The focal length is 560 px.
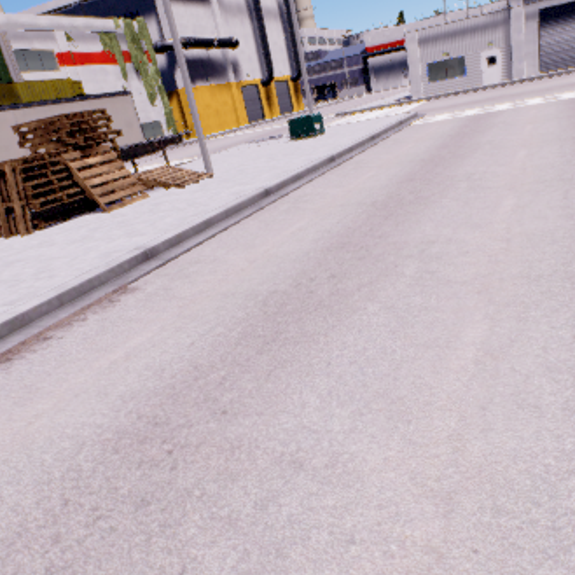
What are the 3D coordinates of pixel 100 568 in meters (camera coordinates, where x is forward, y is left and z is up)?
(3.06, 1.05, -1.59)

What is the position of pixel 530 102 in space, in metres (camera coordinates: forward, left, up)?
(25.82, -11.10, 8.29)

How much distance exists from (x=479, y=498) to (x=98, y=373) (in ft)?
13.7

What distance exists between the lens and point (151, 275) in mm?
9361

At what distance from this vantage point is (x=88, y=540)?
331 cm

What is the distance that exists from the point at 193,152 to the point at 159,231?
3118 cm

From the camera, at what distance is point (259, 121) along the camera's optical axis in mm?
75437

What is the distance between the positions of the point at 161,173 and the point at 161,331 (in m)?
13.5

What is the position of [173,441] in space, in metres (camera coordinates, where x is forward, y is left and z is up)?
(4.20, 0.85, -1.18)

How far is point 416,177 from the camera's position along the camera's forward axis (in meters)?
13.1

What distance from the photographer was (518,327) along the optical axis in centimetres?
479

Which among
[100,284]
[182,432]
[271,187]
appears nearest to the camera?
[182,432]

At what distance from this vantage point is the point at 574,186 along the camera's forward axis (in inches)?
364

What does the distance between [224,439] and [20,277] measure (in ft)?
24.2

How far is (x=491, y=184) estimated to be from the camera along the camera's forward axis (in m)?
10.7

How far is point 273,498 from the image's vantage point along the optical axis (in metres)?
3.31

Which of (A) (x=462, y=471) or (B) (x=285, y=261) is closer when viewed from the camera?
(A) (x=462, y=471)

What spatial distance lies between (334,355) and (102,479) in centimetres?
220

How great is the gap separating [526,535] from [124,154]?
24.4 m

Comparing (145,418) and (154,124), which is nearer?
(145,418)

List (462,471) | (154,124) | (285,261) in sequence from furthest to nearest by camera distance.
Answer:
(154,124) > (285,261) > (462,471)

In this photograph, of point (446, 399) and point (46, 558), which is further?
point (446, 399)

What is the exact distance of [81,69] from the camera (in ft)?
158
